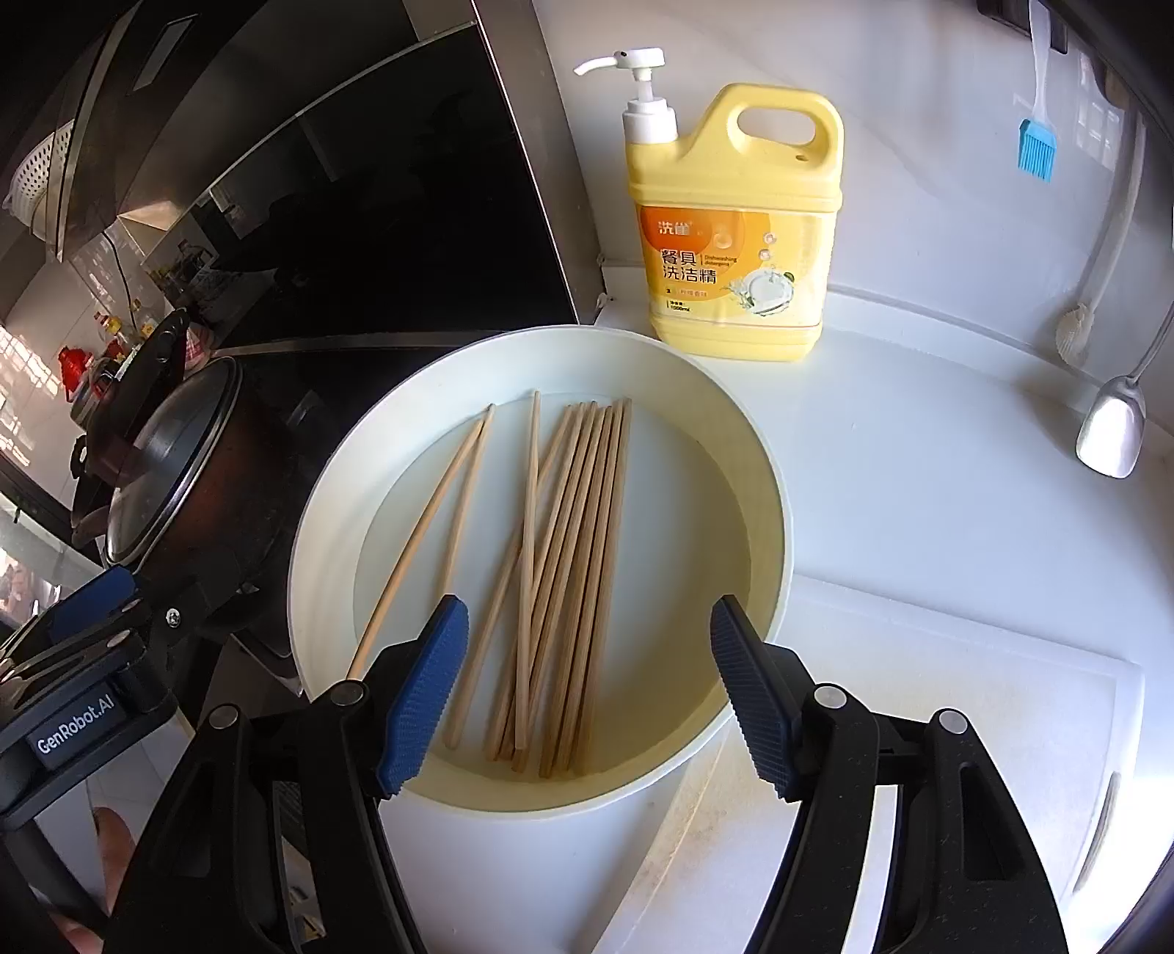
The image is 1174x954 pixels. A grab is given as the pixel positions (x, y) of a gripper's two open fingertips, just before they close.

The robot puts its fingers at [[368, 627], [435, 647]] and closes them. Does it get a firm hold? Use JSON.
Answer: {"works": true}

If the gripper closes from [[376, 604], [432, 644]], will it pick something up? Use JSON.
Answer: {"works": true}

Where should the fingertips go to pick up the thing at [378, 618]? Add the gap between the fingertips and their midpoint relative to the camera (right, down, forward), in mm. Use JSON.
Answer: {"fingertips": [[371, 591], [438, 628]], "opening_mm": 60, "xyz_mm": [-113, 65, 251]}

